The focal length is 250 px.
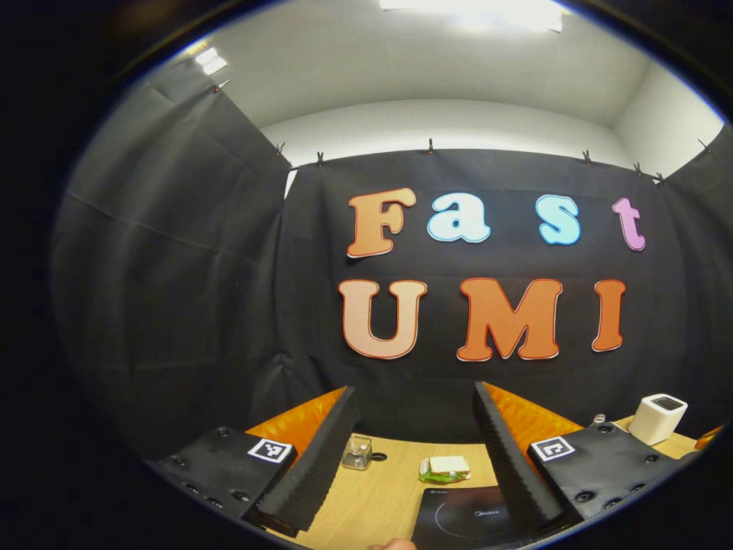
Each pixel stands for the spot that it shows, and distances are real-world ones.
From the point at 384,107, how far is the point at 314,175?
125.3cm

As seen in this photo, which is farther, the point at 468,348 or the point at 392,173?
the point at 392,173

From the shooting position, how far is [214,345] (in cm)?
60.6

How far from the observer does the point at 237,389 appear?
63.0 cm

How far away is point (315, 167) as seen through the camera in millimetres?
1119

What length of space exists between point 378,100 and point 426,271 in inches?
80.49

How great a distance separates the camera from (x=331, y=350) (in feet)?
2.748

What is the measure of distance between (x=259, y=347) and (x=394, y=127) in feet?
5.820

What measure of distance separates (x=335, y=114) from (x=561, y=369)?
2.539 m

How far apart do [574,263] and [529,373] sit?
0.453 m

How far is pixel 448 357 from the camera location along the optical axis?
2.238 ft

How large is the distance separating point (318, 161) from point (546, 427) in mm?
1356

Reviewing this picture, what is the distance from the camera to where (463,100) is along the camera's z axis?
4.715 ft

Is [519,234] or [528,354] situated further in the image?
[519,234]

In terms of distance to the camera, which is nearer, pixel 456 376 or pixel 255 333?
pixel 456 376

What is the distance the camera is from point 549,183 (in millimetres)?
714

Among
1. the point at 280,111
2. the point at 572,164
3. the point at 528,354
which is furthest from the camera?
the point at 280,111

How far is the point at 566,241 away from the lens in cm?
63.0

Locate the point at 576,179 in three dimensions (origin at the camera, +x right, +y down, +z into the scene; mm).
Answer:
(870, -484, 671)

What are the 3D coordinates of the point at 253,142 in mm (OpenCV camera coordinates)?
(-543, -663, 863)

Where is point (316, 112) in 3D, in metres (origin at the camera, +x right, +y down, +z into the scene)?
(-0.595, -1.816, 1.895)

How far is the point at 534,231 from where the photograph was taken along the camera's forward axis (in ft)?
2.250

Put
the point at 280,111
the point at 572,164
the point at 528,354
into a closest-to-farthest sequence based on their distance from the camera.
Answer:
the point at 528,354 < the point at 572,164 < the point at 280,111
